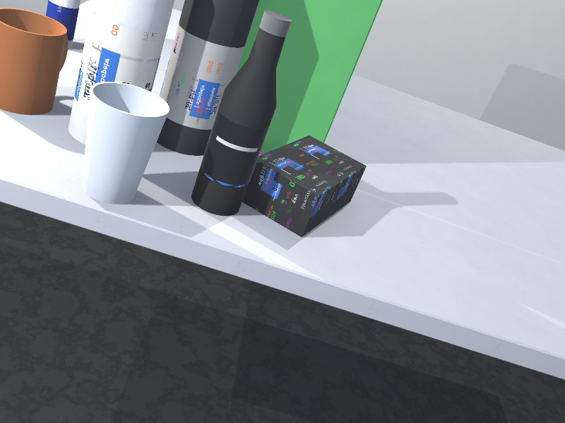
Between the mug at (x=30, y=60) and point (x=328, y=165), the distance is 38.6 cm.
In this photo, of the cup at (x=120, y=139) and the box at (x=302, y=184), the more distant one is the box.
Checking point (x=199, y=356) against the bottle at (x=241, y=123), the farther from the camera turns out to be point (x=199, y=356).
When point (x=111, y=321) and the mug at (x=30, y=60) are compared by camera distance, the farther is point (x=111, y=321).
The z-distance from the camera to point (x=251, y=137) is 67.1 cm.
